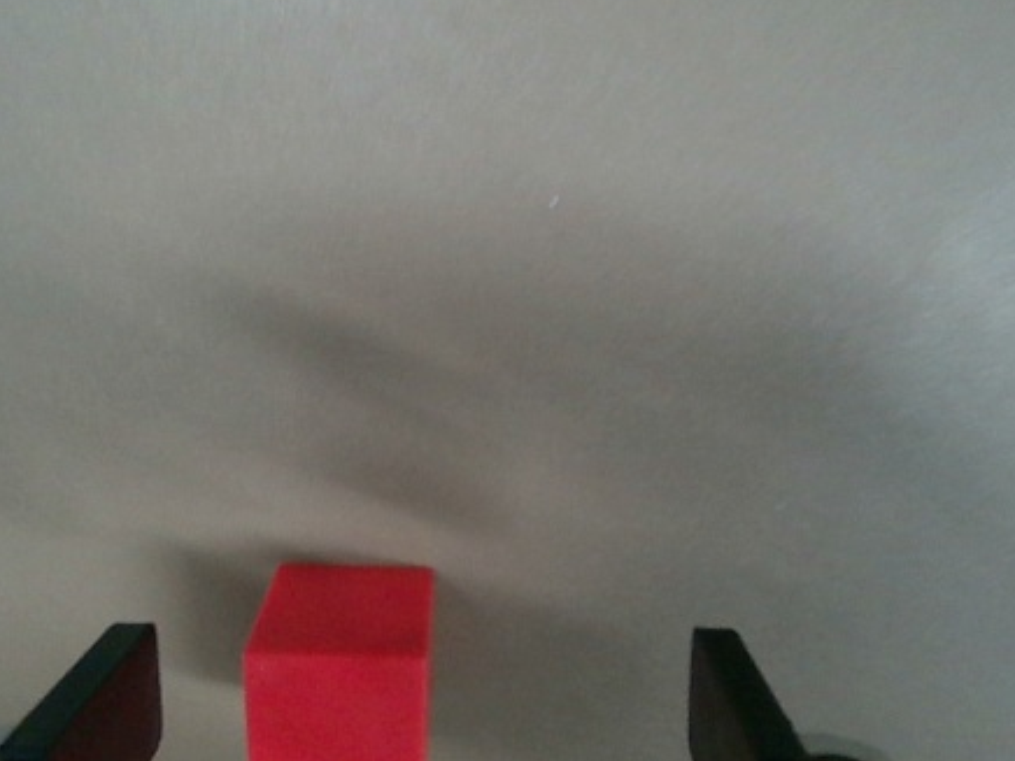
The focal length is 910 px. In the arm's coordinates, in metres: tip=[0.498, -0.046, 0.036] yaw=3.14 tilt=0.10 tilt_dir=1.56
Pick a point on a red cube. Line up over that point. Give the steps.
Red cube: at (338, 687)
Spot straight below the gripper: (425, 686)
Gap right in the image: about -0.016 m
Gap up in the image: about 0.000 m
Image right, in the arm's axes = (cos(yaw), sin(yaw)) = (cos(3.14), sin(3.14)) = (-1.000, 0.002)
Image up, in the arm's axes = (-sin(yaw), cos(yaw)) = (-0.002, -1.000)
Move = gap right * image right + gap up * image up = -0.016 * (-1.000, 0.002) + 0.000 * (-0.002, -1.000) = (0.016, 0.000) m
New position = tip + move = (0.498, -0.046) + (0.016, 0.000) = (0.514, -0.046) m
Length of the move = sqrt(0.016^2 + 0.000^2) = 0.016 m
Lined up already (within 0.02 m)? 0.016 < 0.02, so yes
